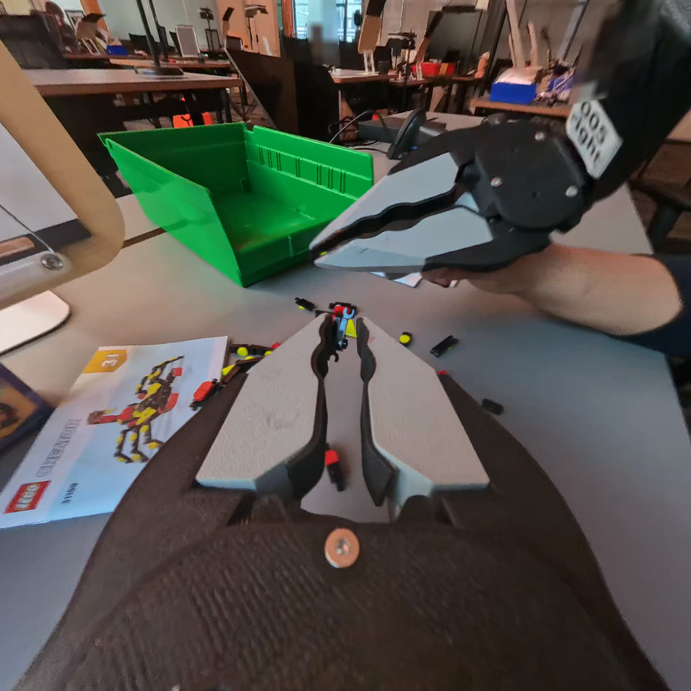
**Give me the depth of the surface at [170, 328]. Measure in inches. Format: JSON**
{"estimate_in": 10.5}

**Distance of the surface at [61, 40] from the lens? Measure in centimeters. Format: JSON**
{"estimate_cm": 365.2}

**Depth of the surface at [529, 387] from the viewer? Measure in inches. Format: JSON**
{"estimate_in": 9.2}

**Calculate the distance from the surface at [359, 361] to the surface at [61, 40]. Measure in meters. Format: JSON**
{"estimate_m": 6.280}

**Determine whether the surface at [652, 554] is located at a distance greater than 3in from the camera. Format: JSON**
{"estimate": true}

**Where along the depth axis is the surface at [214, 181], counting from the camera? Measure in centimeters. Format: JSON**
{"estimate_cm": 48.2}

